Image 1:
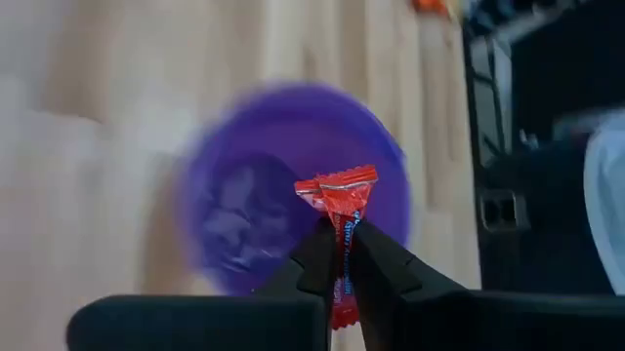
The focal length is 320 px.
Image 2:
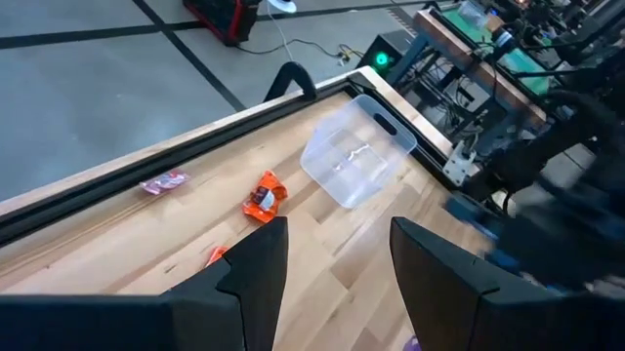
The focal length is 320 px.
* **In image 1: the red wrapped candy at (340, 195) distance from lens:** 10 cm
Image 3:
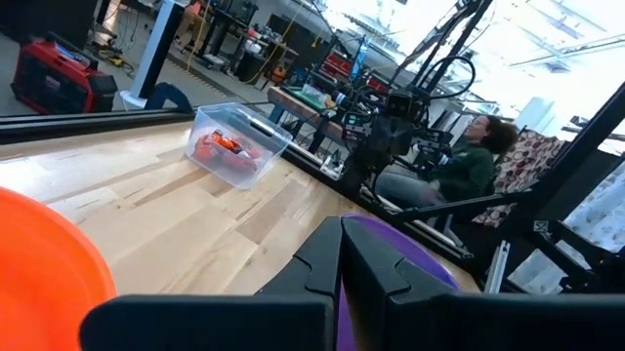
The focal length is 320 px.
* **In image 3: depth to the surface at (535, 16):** 429 cm
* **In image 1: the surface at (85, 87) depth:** 24 cm
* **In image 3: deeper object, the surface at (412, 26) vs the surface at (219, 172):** The surface at (412, 26)
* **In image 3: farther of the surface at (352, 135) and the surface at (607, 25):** The surface at (607, 25)
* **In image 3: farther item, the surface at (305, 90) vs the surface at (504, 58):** The surface at (504, 58)
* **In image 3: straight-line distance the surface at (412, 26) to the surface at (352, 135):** 480 cm
